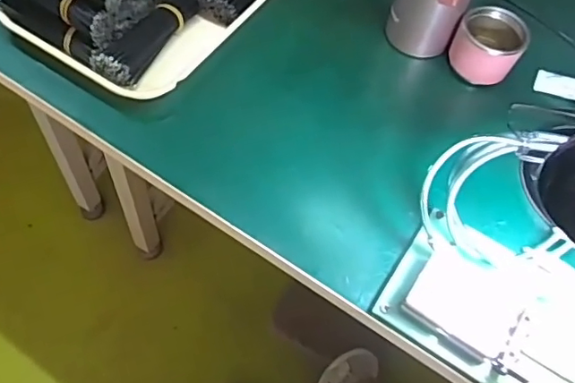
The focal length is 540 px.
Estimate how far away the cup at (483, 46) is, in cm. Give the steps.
Edges: (509, 10), (464, 81)
Actual span ≈ 8.9 cm
Span in pixels = sqrt((509 - 464)^2 + (81 - 10)^2) = 84 px
Depth = focal length * actual span / span in pixels = 540 * 8.9 / 84 = 57.2 cm
